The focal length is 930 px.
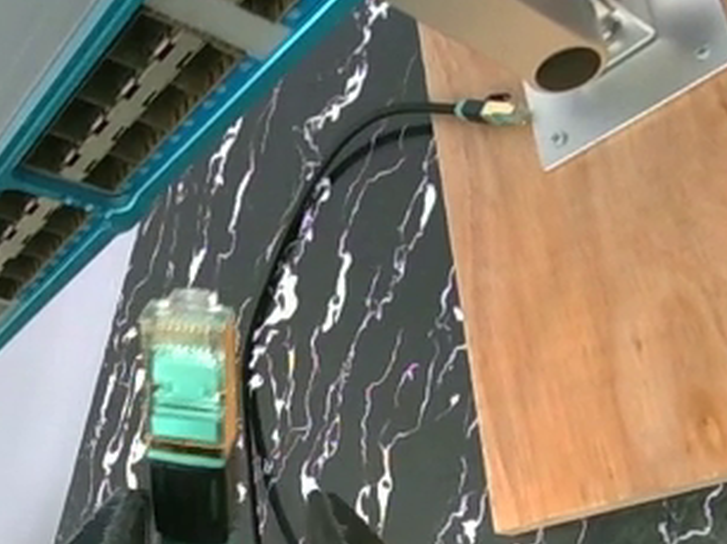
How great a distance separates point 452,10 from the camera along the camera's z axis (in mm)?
386

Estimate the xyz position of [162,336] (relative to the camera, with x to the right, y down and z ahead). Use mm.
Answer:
(-27, 9, 124)

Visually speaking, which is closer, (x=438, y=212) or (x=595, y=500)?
(x=595, y=500)

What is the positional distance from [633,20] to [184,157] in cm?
29.4

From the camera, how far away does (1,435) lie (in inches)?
31.93

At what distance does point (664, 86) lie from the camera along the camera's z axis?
0.46m

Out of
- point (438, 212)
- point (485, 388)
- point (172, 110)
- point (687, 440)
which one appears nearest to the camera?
point (172, 110)

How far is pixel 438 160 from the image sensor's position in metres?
0.55

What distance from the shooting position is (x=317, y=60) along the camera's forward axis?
2.266 feet

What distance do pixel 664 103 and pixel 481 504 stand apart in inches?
8.28

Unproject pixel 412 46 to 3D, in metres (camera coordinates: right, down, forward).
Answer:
(0.028, -0.140, 0.619)

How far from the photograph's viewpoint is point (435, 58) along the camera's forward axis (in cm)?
57.9

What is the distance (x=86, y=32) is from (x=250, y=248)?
0.51 m

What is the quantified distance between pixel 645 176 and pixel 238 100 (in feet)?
0.94

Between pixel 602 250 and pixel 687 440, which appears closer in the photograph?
pixel 687 440

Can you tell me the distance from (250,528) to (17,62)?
45.2 centimetres

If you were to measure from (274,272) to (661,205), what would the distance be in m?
0.29

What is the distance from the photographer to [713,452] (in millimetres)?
393

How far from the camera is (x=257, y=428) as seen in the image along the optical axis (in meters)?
0.63

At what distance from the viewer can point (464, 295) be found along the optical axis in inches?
20.16

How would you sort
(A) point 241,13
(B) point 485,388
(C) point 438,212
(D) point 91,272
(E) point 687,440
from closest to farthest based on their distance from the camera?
(A) point 241,13
(E) point 687,440
(B) point 485,388
(C) point 438,212
(D) point 91,272

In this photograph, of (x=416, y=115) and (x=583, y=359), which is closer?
(x=583, y=359)

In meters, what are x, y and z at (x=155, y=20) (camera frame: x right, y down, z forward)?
(-0.042, -0.050, 0.189)
